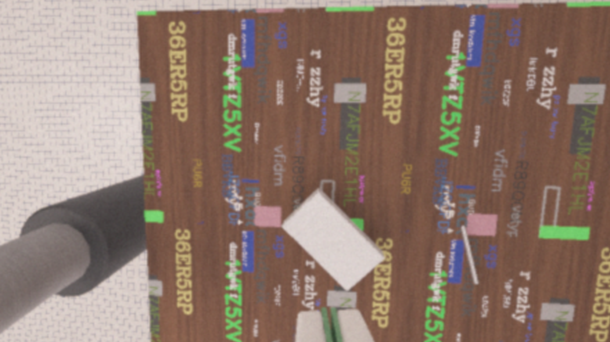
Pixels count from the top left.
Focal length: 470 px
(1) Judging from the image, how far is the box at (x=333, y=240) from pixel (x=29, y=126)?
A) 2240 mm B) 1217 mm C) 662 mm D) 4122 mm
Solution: B) 1217 mm
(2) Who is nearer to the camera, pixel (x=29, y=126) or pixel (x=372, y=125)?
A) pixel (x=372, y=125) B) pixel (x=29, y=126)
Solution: A) pixel (x=372, y=125)
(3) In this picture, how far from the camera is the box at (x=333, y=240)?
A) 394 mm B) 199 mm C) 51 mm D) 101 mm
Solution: A) 394 mm
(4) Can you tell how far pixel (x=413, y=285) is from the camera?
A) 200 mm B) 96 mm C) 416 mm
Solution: C) 416 mm
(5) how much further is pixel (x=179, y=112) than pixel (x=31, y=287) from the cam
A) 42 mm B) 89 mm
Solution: B) 89 mm
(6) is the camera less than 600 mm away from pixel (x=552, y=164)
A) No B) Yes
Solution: B) Yes
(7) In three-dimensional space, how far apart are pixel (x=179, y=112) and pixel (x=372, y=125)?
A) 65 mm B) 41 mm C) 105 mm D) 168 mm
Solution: D) 168 mm
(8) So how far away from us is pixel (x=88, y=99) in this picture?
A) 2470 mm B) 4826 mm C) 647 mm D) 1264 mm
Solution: D) 1264 mm
